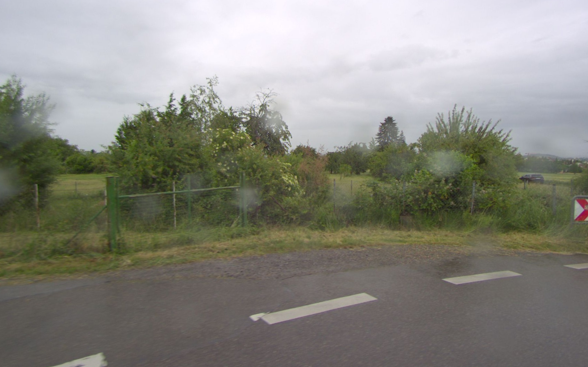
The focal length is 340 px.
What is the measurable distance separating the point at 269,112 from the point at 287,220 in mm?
34571

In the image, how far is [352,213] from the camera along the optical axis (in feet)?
33.3

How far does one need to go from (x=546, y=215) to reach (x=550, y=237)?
1.11 metres

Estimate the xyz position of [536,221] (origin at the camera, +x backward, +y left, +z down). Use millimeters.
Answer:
(-9232, -6429, 975)

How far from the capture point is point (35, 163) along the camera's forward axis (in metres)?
12.7

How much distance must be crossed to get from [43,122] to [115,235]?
33.4ft

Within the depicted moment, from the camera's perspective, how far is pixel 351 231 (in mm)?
9065

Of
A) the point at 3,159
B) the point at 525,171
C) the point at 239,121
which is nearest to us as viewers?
the point at 525,171

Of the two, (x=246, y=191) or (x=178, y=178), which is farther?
(x=178, y=178)

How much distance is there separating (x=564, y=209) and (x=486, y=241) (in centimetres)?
253

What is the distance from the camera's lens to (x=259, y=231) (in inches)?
353

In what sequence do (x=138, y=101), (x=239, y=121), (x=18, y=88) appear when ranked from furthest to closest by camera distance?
(x=239, y=121) > (x=138, y=101) > (x=18, y=88)

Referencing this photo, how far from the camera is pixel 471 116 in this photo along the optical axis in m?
26.4

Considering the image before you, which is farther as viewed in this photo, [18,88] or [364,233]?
[18,88]

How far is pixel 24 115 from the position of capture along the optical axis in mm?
13273

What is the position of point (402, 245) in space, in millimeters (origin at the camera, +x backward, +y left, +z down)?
(-7589, -2384, 1313)

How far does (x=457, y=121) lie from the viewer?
27.5 metres

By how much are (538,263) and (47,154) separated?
641 inches

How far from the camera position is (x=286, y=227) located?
985cm

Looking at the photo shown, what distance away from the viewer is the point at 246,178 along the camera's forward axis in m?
10.0

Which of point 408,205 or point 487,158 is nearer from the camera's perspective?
point 408,205

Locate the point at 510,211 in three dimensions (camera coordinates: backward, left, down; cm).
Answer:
(-956, -596, 75)

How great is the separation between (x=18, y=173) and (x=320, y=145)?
15.4 meters
